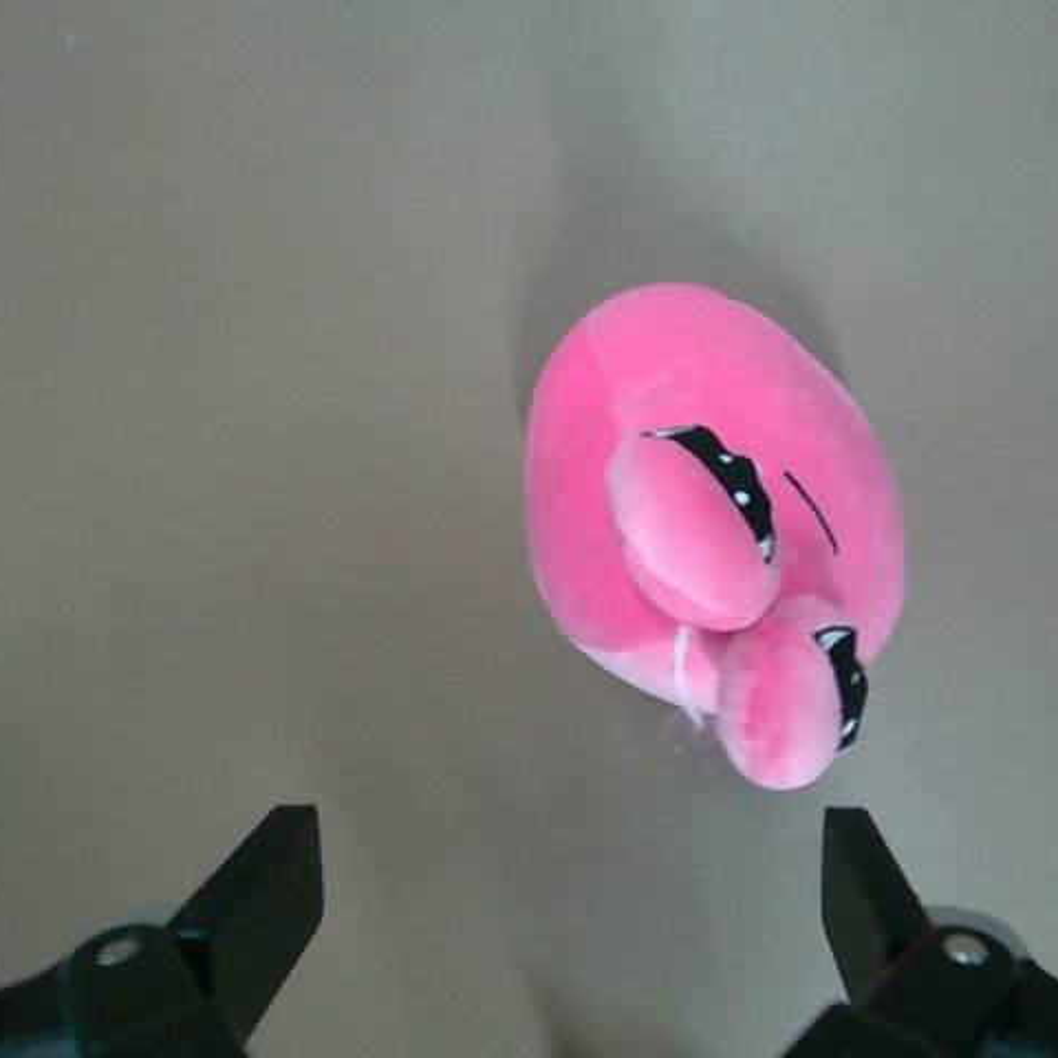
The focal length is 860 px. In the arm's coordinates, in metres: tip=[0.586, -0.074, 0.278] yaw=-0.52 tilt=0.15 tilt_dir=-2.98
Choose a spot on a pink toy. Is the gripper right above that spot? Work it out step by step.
Pink toy: pixel (717, 545)
Where the gripper would land: (641, 654)
Gap right in the picture ≈ 0.026 m
Gap up in the picture ≈ 0.049 m
Picture right, in the arm's axes = (cos(yaw), sin(yaw)) = (cos(-0.52), sin(-0.52)) = (0.868, -0.497)
Picture up, in the arm's axes = (-sin(yaw), cos(yaw)) = (0.497, 0.868)
Move = gap right × picture right + gap up × picture up = 0.026 × (0.868, -0.497) + 0.049 × (0.497, 0.868) = (0.047, 0.030) m
Target = tip + move = (0.586, -0.074) + (0.047, 0.030) = (0.633, -0.044) m
Distance to move = √(0.047² + 0.030²) = 0.056 m
Lined up (within 0.02 m)? 0.056 ≥ 0.02, so no
